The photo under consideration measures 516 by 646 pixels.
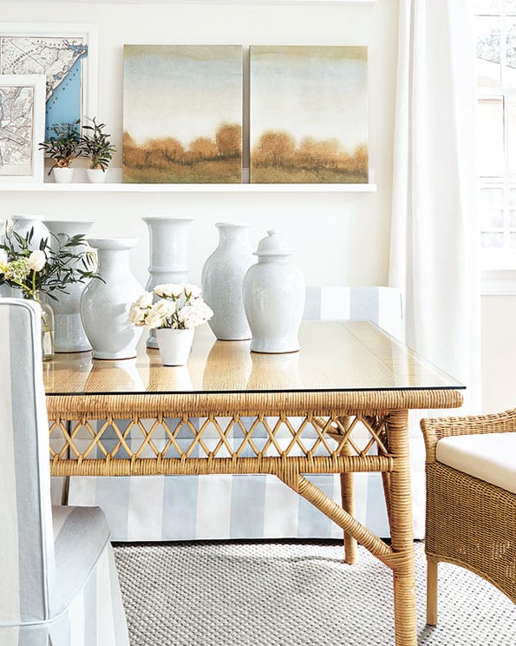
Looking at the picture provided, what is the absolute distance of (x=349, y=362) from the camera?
6.31ft

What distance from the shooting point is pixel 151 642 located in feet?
7.33

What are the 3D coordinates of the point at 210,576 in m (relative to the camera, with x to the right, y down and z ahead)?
(-0.14, 0.76, 2.65)

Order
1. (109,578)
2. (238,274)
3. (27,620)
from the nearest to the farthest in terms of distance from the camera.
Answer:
(27,620) < (109,578) < (238,274)

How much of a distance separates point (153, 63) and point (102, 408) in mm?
2261

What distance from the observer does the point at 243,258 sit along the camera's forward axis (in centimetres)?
218

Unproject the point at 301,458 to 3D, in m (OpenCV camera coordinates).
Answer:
(0.08, 0.26, 1.71)

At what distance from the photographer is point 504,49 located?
3.81m

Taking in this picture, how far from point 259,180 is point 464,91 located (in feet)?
2.93

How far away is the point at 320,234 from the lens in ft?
11.8

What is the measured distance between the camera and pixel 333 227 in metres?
3.61

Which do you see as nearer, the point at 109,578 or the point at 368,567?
the point at 109,578

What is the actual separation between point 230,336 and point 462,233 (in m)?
1.59

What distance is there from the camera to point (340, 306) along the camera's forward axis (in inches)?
122

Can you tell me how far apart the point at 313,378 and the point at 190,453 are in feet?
0.92

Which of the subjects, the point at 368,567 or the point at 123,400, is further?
the point at 368,567

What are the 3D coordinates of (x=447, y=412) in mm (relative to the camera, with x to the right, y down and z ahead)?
(728, 344, 3359)

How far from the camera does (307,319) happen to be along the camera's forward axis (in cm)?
301

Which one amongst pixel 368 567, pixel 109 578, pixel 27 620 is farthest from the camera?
pixel 368 567

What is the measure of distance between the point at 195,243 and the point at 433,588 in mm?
1799

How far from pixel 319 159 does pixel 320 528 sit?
1.48 m

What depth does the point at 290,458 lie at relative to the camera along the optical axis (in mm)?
1717
